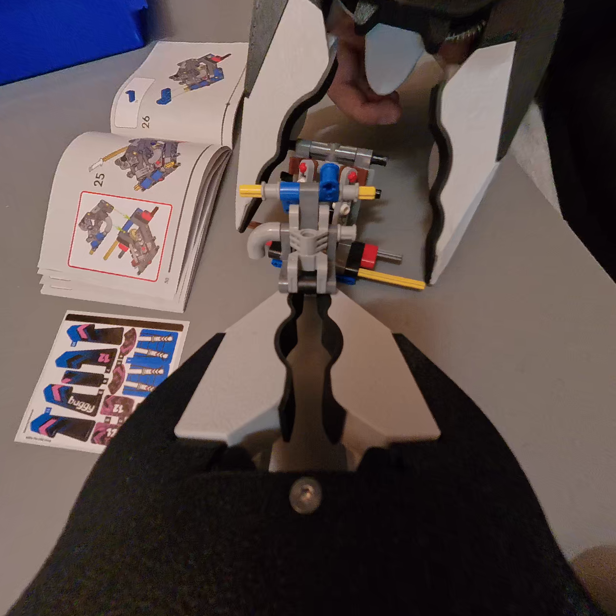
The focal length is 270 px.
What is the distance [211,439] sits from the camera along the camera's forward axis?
6.3 cm

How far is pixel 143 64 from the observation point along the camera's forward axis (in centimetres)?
24.7

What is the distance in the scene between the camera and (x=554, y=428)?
0.137 m

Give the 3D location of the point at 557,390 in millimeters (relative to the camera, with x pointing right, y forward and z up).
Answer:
(135, 143, -45)

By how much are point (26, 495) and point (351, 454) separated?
0.176 m

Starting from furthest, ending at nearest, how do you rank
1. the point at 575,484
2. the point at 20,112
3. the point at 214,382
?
the point at 20,112 > the point at 575,484 > the point at 214,382

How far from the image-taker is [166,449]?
61mm

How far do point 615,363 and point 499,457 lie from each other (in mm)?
152

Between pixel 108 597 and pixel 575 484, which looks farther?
pixel 575 484

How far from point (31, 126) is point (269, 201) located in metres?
0.234

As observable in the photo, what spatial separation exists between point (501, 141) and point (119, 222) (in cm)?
21.9

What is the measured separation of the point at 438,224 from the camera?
0.454 feet

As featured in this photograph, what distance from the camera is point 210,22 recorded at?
272mm

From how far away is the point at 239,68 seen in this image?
0.240 metres

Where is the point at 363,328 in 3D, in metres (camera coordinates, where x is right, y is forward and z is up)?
(0.021, 0.100, -0.008)

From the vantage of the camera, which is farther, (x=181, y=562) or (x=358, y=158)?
(x=358, y=158)

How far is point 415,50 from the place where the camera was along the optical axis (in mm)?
129

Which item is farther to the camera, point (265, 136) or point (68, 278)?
point (68, 278)

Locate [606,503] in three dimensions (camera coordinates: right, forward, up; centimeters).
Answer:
(14.2, 12.6, -9.3)

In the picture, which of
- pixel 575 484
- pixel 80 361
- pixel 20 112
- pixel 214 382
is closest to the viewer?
pixel 214 382

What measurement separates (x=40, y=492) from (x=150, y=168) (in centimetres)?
20.3

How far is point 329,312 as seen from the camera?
107 mm

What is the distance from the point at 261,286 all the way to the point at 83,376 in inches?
4.76
